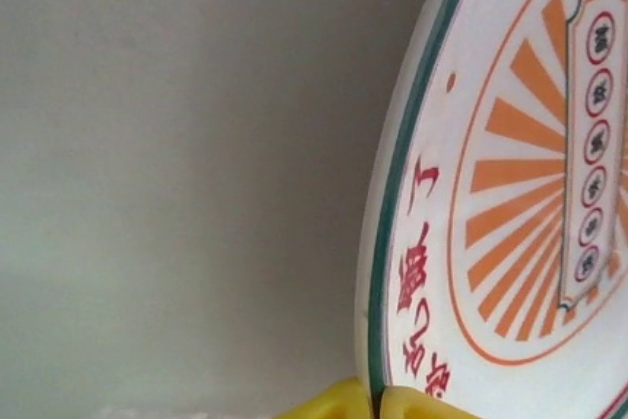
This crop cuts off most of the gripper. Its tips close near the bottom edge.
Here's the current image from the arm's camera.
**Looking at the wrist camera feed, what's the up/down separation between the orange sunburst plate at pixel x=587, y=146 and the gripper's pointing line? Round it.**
It's 1 inch up.

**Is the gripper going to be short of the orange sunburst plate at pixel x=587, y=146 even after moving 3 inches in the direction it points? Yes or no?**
No

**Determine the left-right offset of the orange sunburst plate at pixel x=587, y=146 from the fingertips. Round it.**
It comes to 2 inches to the right.

